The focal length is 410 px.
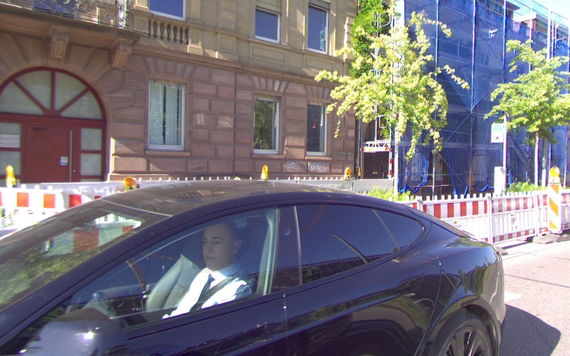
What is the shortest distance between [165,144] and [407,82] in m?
6.91

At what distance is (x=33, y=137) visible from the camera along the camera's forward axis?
10677mm

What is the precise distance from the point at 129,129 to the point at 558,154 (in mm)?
22183

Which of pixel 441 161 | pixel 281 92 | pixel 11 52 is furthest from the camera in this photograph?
pixel 441 161

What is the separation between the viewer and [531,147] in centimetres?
2013

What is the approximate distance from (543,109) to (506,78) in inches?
110

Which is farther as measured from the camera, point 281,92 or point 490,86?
point 490,86

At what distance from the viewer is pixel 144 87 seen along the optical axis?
1132cm

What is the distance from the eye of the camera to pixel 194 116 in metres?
12.1

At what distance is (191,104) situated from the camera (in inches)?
474

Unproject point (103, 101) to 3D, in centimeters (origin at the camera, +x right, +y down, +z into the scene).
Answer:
(-482, -196, 1137)

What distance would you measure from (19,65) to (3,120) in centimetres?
141

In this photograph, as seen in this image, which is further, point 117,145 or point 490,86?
point 490,86

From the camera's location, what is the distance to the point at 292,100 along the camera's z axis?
1400 centimetres

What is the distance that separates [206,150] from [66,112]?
12.0 feet

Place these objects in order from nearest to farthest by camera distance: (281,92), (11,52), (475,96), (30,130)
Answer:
(11,52) < (30,130) < (281,92) < (475,96)

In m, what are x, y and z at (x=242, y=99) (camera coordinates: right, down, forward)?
(-1.31, -2.36, 12.98)

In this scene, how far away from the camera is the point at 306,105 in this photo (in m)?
16.8

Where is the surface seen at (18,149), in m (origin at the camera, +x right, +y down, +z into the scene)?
(-6.43, -0.68, 10.51)

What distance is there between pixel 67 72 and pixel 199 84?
10.8ft

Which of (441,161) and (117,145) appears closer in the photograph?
(117,145)

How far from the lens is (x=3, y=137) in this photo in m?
10.3

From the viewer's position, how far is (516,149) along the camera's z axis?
804 inches
